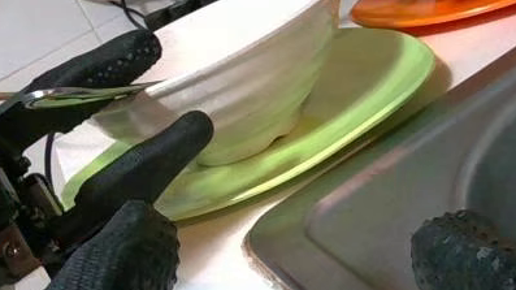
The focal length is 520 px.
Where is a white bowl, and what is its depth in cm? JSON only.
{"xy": [241, 61], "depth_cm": 20.8}
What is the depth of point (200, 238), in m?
0.232
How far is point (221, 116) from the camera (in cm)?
22.9
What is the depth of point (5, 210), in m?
0.181
